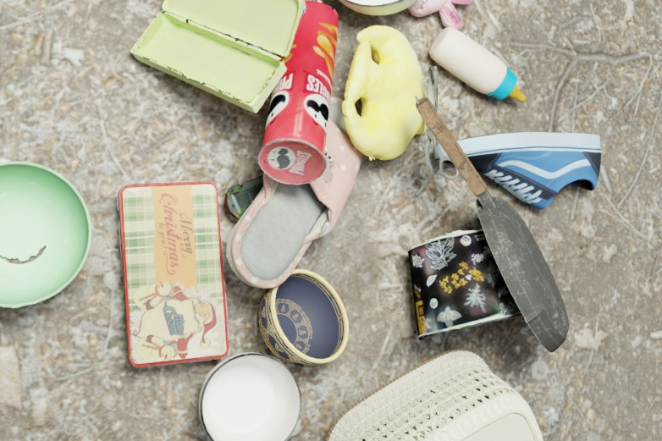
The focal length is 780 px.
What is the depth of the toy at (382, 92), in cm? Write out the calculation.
Opposite edges: (383, 25), (382, 160)
True size across the view ≈ 16.7 cm
Size in pixels = √((383 - 382)² + (160 - 25)²) = 135 px
Distance from the camera = focal length × true size / size in pixels = 780 × 16.7 / 135 = 96.5 cm
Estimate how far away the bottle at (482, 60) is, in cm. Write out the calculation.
Opposite edges: (435, 38), (525, 100)
True size across the view ≈ 14.4 cm
Size in pixels = √((525 - 435)² + (100 - 38)²) = 109 px
Distance from the camera = focal length × true size / size in pixels = 780 × 14.4 / 109 = 103.0 cm
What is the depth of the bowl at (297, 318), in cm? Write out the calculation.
Opposite edges: (303, 269), (303, 366)
True size across the view ≈ 11.3 cm
Size in pixels = 366 - 269 = 97 px
Distance from the camera = focal length × true size / size in pixels = 780 × 11.3 / 97 = 90.9 cm
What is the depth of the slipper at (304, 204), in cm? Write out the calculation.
Opposite edges: (351, 143), (234, 273)
True size across the view ≈ 20.4 cm
Size in pixels = √((351 - 234)² + (273 - 143)²) = 175 px
Distance from the camera = focal length × true size / size in pixels = 780 × 20.4 / 175 = 90.9 cm
